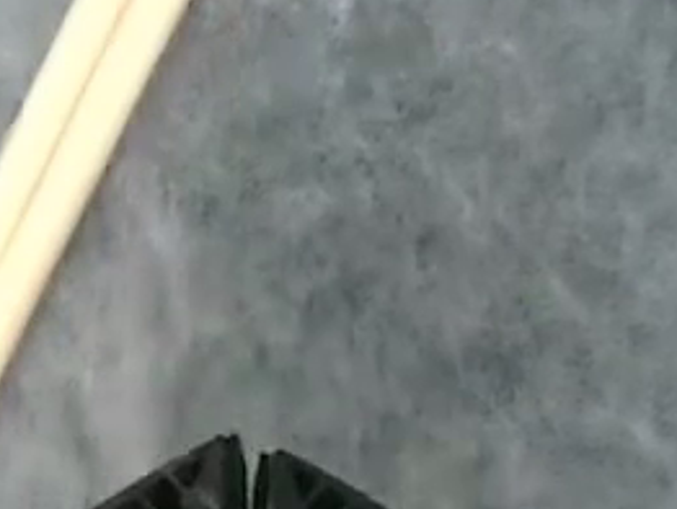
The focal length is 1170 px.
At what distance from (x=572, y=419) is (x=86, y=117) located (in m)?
0.066

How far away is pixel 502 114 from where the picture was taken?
135mm

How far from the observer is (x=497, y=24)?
134 mm

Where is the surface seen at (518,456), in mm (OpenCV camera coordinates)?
(21, 24, 138)

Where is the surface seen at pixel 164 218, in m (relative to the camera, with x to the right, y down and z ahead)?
(-0.020, -0.004, 0.137)

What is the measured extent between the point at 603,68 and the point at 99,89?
5.7 cm

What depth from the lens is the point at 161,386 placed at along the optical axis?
139 millimetres

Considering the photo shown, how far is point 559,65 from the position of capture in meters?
0.134

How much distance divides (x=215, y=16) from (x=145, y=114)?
0.014 meters

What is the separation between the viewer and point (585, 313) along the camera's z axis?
0.448 feet

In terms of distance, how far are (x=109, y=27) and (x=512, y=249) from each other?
5.3cm

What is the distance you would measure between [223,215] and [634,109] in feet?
0.159

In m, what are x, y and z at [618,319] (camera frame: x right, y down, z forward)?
(0.032, 0.007, 0.137)

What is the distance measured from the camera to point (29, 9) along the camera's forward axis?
136 mm

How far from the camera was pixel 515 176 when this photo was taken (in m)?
0.136

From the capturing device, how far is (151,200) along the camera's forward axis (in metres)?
0.137

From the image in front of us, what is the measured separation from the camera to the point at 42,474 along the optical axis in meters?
0.141
